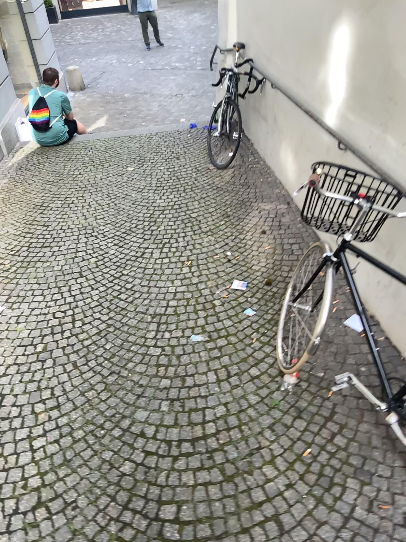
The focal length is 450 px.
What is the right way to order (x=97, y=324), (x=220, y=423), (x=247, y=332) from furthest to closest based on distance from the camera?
(x=97, y=324), (x=247, y=332), (x=220, y=423)

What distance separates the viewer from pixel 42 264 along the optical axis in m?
3.35

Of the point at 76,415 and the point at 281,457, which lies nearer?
the point at 281,457

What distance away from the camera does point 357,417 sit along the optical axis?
203 cm

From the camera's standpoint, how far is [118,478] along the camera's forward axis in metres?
1.92

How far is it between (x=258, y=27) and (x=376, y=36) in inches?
91.5

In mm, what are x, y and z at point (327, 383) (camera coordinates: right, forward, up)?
(617, 2199, -579)

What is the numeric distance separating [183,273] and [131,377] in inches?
37.9

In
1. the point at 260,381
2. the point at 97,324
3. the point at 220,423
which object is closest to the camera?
the point at 220,423

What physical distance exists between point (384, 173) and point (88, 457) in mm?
1956

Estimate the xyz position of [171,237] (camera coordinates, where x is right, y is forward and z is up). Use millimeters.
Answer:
(-245, 3566, 223)

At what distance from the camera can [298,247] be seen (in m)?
3.22

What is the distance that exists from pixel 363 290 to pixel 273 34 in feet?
7.79

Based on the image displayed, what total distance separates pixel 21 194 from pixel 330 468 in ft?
12.4

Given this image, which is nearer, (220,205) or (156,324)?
(156,324)

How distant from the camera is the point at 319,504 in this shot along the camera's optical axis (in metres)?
1.75

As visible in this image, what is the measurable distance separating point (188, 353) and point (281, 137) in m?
2.35

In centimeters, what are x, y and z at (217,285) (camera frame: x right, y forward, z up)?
(10, 298, -14)

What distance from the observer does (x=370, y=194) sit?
211 cm

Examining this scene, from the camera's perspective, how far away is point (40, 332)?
2715mm

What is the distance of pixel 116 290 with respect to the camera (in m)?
3.03

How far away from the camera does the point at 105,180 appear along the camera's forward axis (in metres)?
4.61

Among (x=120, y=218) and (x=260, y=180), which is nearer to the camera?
(x=120, y=218)
